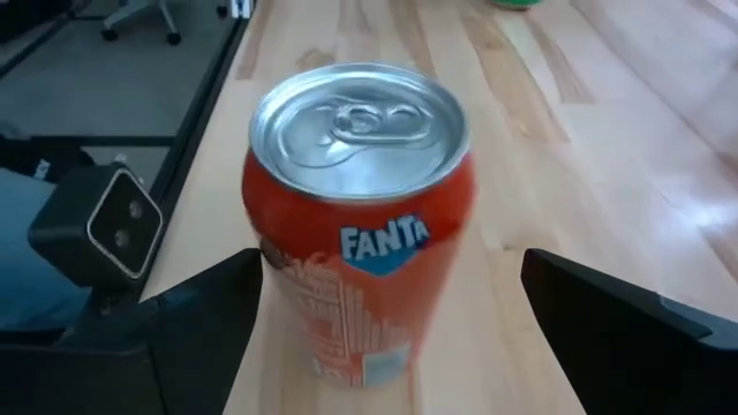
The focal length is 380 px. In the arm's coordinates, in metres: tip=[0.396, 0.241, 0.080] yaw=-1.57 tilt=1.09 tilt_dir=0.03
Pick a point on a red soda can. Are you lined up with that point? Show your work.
Red soda can: pixel (360, 172)
Where the gripper would land if lowered vertically: (402, 269)
Error right in the image ≈ -0.010 m
Error up in the image ≈ 0.002 m
Image right, in the arm's axes = (cos(yaw), sin(yaw)) = (cos(-1.57), sin(-1.57)) = (0.001, -1.000)
Image up, in the arm's axes = (-sin(yaw), cos(yaw)) = (1.000, 0.001)
Move = error right × image right + error up × image up = -0.010 × (0.001, -1.000) + 0.002 × (1.000, 0.001) = (0.002, 0.010) m
Goal = tip + move = (0.396, 0.241) + (0.002, 0.010) = (0.398, 0.251) m
Length of the move = √(0.002² + 0.010²) = 0.010 m
Lined up (within 0.02 m)? 0.010 < 0.02, so yes
